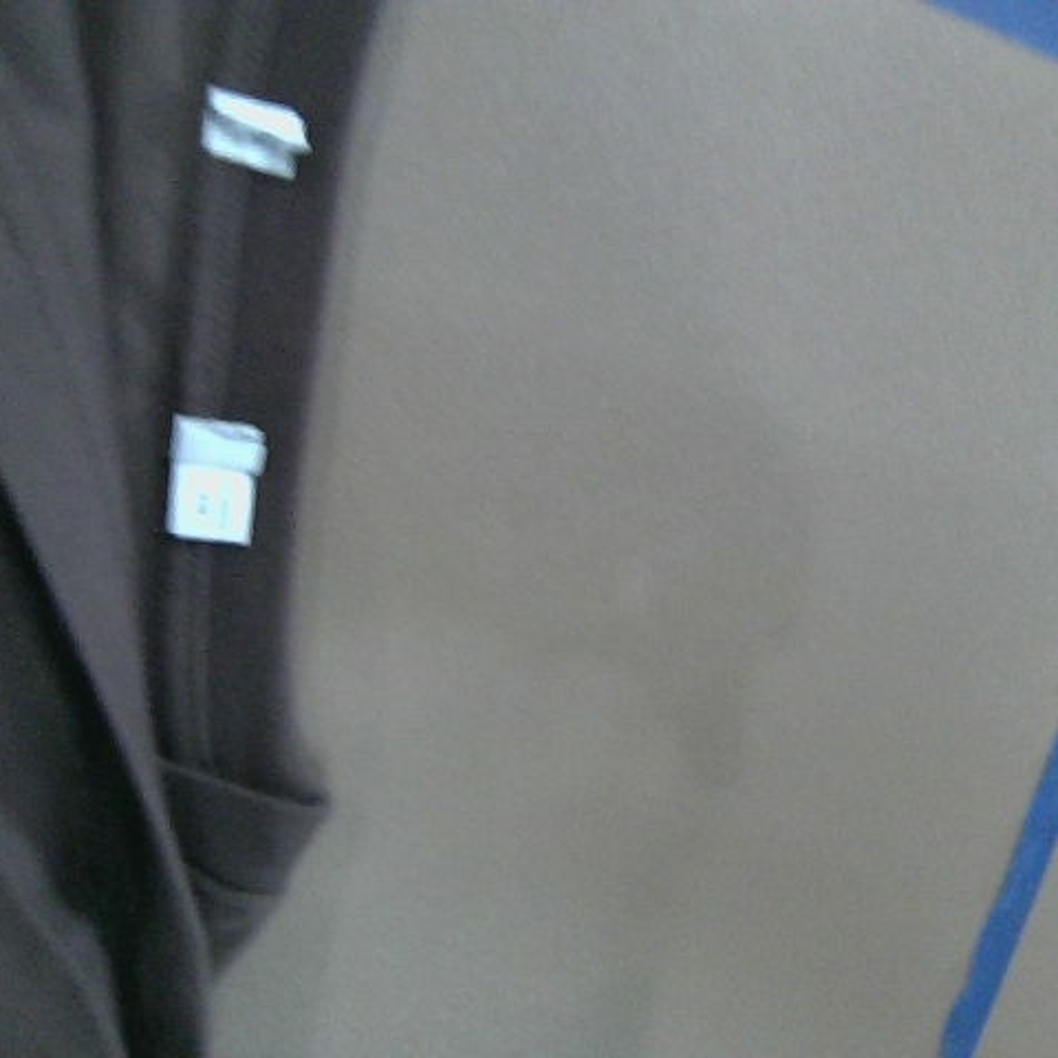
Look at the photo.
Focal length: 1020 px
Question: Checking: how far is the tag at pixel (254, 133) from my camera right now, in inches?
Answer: Approximately 6.2 in

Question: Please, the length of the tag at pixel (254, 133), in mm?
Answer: Approximately 16 mm

